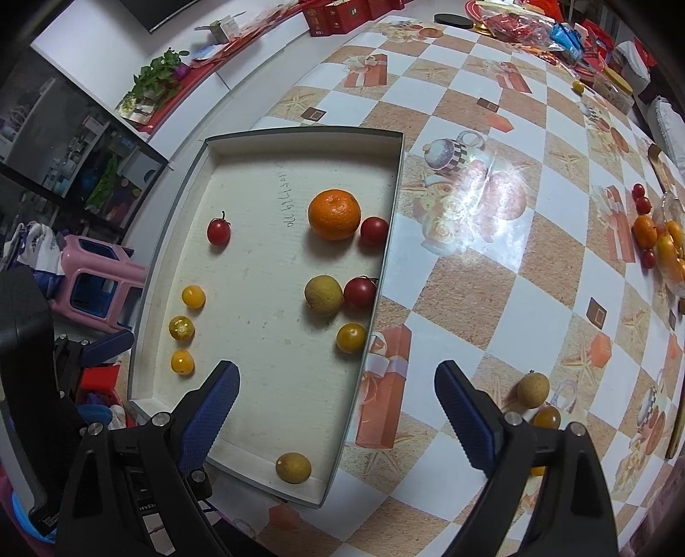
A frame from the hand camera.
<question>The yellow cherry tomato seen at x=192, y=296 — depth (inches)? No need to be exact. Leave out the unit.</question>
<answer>8</answer>
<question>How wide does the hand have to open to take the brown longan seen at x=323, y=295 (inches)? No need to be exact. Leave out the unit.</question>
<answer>1</answer>
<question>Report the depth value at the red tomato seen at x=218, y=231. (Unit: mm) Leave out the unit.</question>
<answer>210</answer>
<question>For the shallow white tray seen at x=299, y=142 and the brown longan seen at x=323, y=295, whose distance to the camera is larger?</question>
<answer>shallow white tray</answer>
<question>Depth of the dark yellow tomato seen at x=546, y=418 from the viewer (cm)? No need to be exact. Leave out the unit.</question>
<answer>13</answer>
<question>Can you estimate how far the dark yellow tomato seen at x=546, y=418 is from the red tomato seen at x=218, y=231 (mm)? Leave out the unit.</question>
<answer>303</answer>
